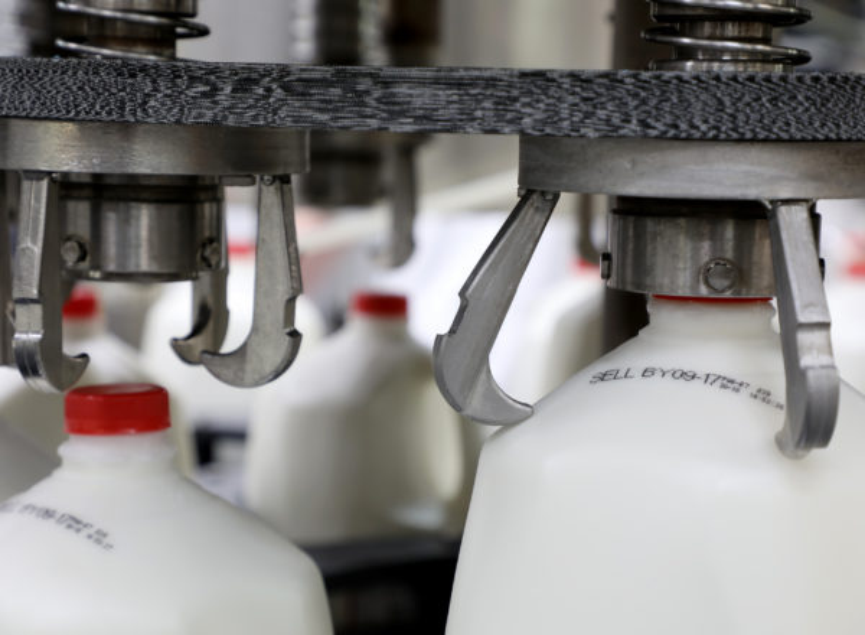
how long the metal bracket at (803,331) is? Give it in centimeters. 8.4 cm
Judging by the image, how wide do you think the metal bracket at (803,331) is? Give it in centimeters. 1.6 cm
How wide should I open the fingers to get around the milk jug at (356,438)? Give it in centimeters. 13.7 cm
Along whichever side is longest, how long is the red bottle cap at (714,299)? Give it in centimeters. 4.3 cm
